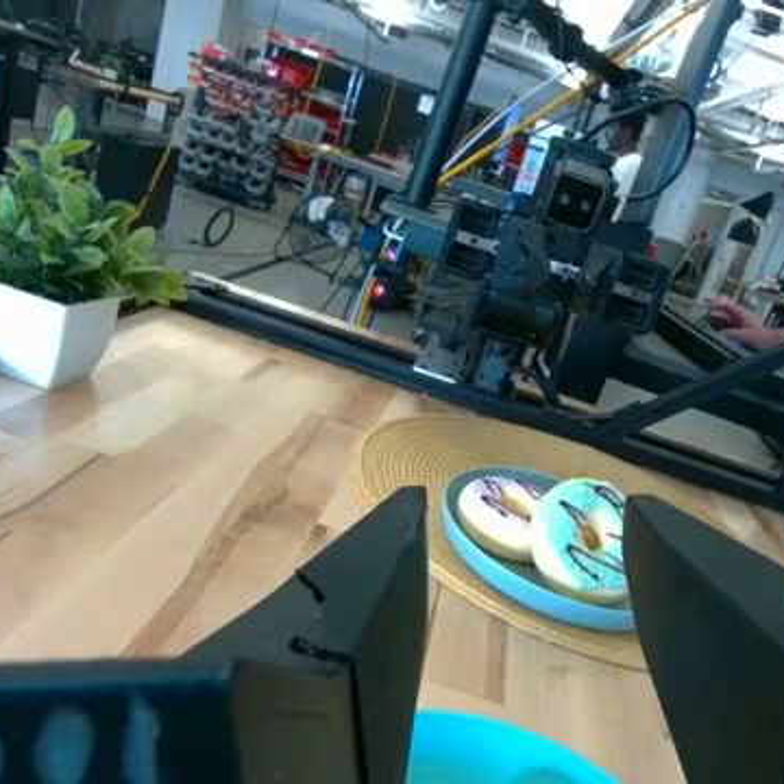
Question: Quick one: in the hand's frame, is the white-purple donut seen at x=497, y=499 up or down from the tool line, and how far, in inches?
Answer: Down 6.2 in.

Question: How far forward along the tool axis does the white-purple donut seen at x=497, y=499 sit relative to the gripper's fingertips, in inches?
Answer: 11.8 in.

